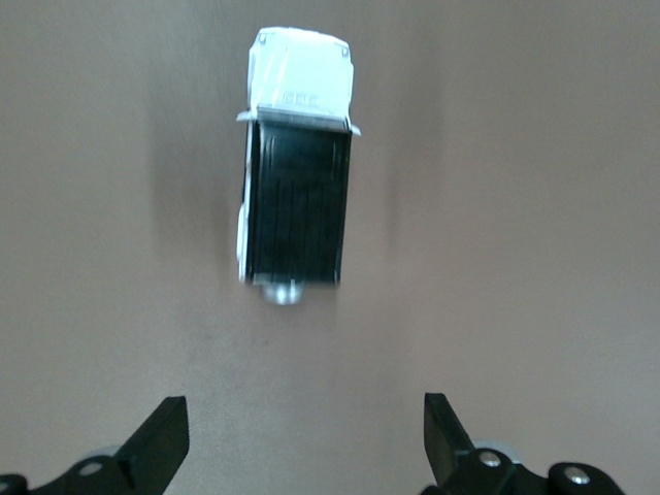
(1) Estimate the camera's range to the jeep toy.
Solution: Looks like 0.170 m.
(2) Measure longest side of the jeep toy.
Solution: I'd guess 0.133 m.
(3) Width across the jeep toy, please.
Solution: Looks like 0.044 m.
